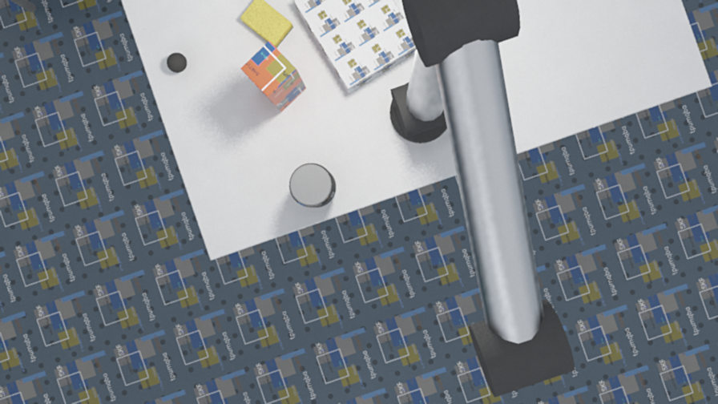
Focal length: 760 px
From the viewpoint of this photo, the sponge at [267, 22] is 1.48 m away.
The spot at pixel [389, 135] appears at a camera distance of 1.51 m.
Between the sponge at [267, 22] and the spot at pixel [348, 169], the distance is 0.33 m.
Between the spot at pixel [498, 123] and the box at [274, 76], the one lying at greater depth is the box at [274, 76].
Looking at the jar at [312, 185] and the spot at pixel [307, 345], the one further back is the spot at pixel [307, 345].
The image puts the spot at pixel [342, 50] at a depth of 1.45 m.
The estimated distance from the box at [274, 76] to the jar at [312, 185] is 0.21 m.
